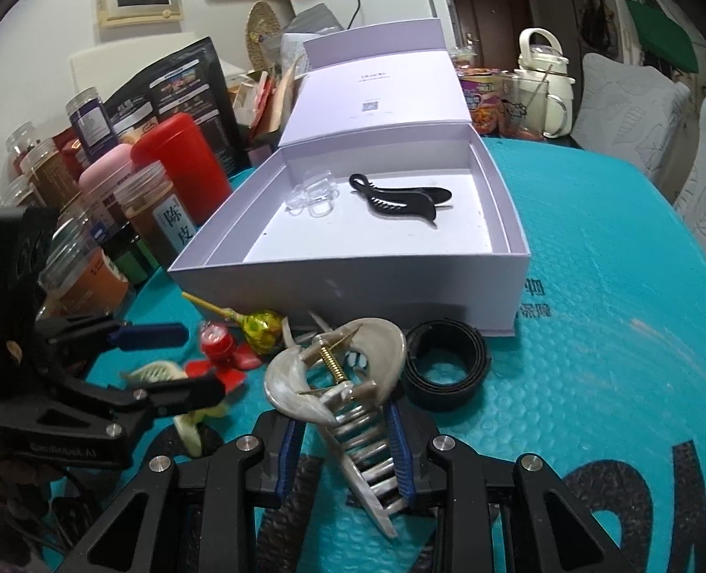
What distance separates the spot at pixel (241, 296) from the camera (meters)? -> 0.178 m.
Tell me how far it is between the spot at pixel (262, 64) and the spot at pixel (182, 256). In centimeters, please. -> 61.1 cm.
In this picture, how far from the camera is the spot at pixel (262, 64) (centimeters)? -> 53.0 cm.
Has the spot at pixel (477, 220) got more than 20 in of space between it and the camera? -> Nope.
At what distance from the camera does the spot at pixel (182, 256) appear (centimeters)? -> 19.1 cm.
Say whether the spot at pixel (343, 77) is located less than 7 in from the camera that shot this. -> Nope.
